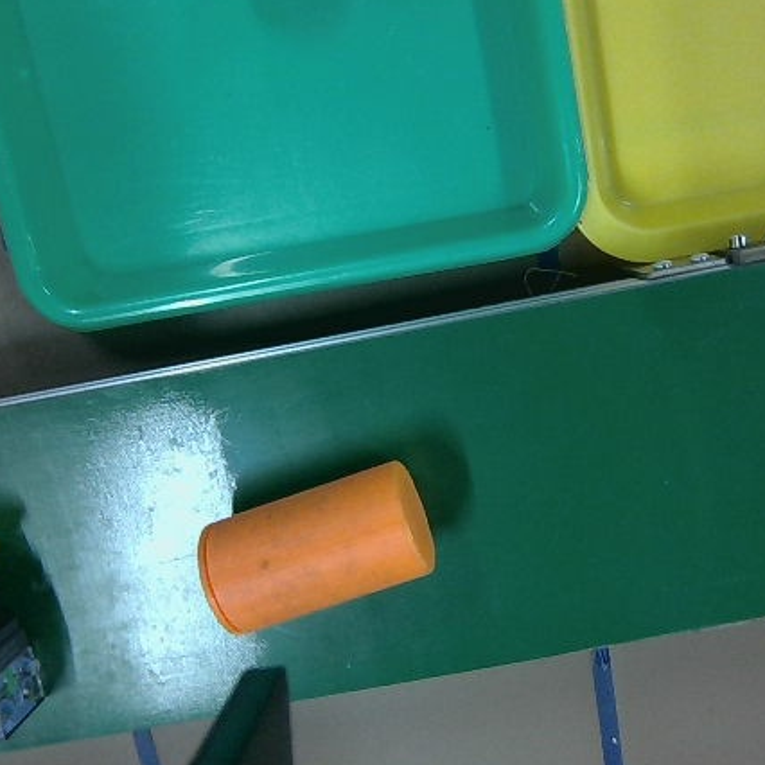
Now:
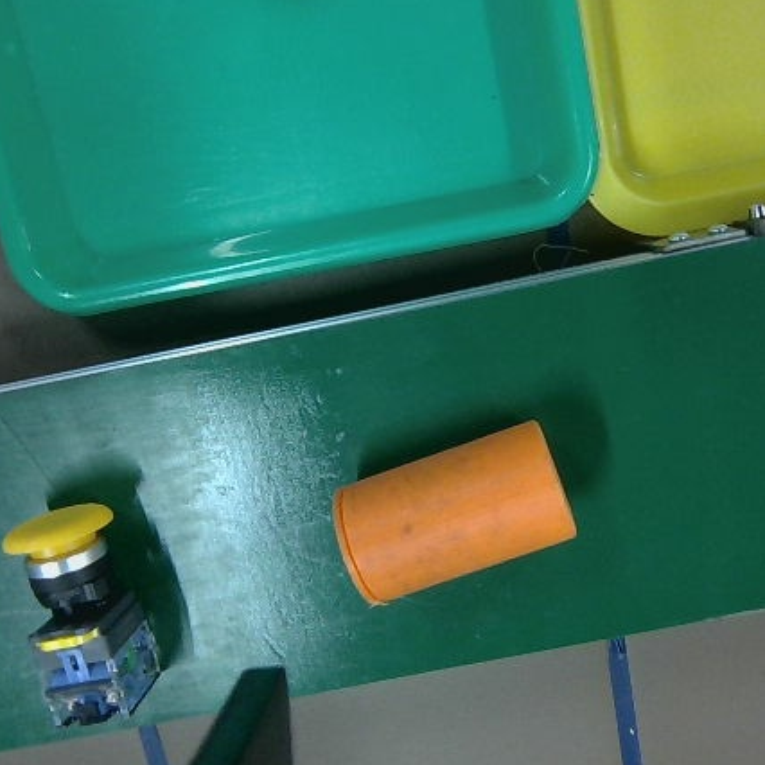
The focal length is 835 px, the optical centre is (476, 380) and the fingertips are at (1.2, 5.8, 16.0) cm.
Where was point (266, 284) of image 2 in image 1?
[265, 303]
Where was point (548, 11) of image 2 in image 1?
[541, 47]
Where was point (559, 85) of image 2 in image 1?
[551, 117]
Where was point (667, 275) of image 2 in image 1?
[641, 303]
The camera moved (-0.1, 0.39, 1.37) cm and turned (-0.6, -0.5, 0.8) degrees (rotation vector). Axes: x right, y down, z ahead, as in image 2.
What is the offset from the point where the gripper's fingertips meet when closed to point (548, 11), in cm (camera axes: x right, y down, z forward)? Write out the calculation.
Same point in image 1: (541, 47)
Lens distortion: small
With the camera's turn undone = (541, 47) rotated by (0.6, 0.5, -0.8) degrees = (544, 36)
Parallax in y = 36 − 11 = 25 px
Pixels from centre = 36 − 380 = -344 px
Depth = (focal length × move down − pixels from centre × move ahead) ÷ parallax = (835 × 0.39 − (-344) × 1.37) ÷ 25 = (325.65 − (-471.28)) ÷ 25 = 796.93 ÷ 25 = 31.9 cm
Right of the camera = (x − centre x) × depth ÷ focal length = (548 − 476) × 31.9 ÷ 835 = 2.8 cm
Down from the camera = (y − centre y) × depth ÷ focal length = (11 − 380) × 31.9 ÷ 835 = -14.1 cm
Offset = (right, down, depth) − fingertips = (2.8, -14.1, 31.9) − (1.2, 5.8, 16.0) = (1.6, -19.9, 15.9) cm
Between the fingers? no
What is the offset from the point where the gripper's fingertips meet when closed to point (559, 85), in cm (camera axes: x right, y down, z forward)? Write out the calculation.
Same point in image 1: (551, 117)
Lens distortion: small
With the camera's turn undone = (551, 117) rotated by (0.6, 0.5, -0.8) degrees = (555, 106)
Parallax in y = 106 − 85 = 21 px
Pixels from centre = 106 − 380 = -274 px
Depth = (focal length × move down − pixels from centre × move ahead) ÷ parallax = (835 × 0.39 − (-274) × 1.37) ÷ 21 = (325.65 − (-375.38)) ÷ 21 = 701.03 ÷ 21 = 33.4 cm
Right of the camera = (x − centre x) × depth ÷ focal length = (559 − 476) × 33.4 ÷ 835 = 3.3 cm
Down from the camera = (y − centre y) × depth ÷ focal length = (85 − 380) × 33.4 ÷ 835 = -11.8 cm
Offset = (right, down, depth) − fingertips = (3.3, -11.8, 33.4) − (1.2, 5.8, 16.0) = (2.1, -17.6, 17.4) cm
Between the fingers? no
